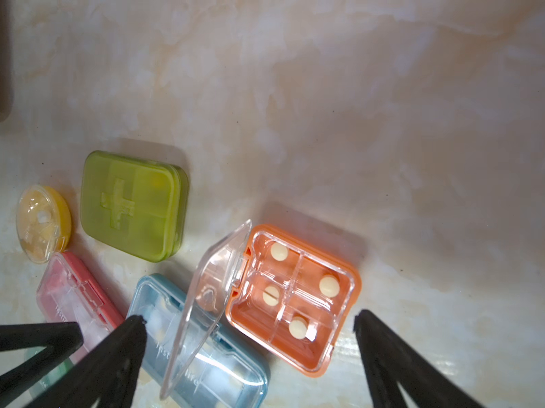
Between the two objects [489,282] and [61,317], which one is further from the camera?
[61,317]

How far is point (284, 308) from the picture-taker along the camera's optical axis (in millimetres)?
154

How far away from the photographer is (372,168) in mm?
142

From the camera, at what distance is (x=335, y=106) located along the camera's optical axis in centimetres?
14.6

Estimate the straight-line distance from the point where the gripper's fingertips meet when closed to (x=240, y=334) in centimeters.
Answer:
8.8

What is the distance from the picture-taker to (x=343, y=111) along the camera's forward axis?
145mm

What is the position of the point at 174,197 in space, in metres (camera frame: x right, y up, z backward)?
(-0.073, 0.005, -0.163)

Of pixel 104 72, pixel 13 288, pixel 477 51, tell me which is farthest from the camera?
pixel 13 288

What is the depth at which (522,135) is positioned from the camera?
124mm

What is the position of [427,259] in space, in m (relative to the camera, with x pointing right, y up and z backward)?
(0.086, -0.029, -0.137)

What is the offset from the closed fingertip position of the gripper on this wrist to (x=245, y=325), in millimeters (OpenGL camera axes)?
(-11, -28, -59)

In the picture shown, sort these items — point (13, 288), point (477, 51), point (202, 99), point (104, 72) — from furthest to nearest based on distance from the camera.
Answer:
point (13, 288), point (104, 72), point (202, 99), point (477, 51)

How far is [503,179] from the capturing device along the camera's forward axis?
4.99 inches

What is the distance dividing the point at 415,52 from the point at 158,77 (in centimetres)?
18.2

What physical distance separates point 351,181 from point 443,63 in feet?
0.242

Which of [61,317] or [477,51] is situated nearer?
[477,51]

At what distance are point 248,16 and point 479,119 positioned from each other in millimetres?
152

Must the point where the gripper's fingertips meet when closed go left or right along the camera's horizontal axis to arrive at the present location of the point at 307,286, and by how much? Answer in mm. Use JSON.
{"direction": "right", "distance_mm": 30}

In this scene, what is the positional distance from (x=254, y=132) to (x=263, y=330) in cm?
12.6

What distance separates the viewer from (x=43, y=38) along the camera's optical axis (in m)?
0.223

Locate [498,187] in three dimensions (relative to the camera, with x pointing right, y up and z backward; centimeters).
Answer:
(11.4, 0.8, -12.7)

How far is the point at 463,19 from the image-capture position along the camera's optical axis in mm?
127

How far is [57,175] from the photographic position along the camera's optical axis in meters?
0.226

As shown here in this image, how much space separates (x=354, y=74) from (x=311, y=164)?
5.6cm

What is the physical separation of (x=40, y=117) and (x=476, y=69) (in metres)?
0.380

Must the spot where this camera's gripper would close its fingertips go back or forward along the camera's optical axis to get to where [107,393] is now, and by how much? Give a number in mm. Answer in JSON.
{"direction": "back", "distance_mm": 19}

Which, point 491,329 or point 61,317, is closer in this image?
point 491,329
